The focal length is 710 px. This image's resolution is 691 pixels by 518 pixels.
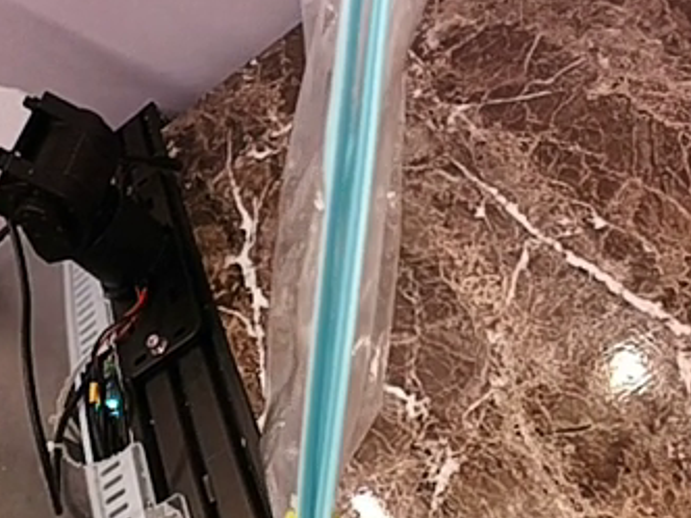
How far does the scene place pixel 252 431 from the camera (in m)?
0.396

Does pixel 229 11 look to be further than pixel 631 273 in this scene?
Yes

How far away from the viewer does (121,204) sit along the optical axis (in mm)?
473

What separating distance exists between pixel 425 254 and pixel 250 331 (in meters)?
0.119

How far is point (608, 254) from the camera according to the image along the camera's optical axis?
13.64 inches

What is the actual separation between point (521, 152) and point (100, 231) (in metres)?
0.276

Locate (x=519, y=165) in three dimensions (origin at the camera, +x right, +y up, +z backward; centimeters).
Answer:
(10.2, 5.4, -40.7)

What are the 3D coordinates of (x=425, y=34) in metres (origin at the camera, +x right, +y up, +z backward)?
(0.062, 0.169, -0.519)

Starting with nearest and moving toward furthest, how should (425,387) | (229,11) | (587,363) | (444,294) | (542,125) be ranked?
(587,363)
(425,387)
(444,294)
(542,125)
(229,11)

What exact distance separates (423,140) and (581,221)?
13.2 centimetres

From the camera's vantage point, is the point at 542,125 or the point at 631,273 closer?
the point at 631,273

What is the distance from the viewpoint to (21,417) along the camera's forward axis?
0.506 m

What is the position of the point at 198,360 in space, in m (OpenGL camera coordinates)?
(-0.093, -0.065, -0.446)

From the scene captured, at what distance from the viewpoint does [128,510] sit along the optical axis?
0.406 meters

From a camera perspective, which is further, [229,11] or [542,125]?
[229,11]

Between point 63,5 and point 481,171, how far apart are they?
397mm

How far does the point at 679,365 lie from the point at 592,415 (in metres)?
0.046

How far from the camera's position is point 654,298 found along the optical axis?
322 millimetres

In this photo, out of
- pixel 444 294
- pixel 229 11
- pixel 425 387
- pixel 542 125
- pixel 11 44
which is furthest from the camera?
pixel 229 11

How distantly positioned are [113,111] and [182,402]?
33.1cm

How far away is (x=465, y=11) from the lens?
51.2 centimetres

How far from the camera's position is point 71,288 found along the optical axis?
564 mm

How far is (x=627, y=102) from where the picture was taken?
391 millimetres
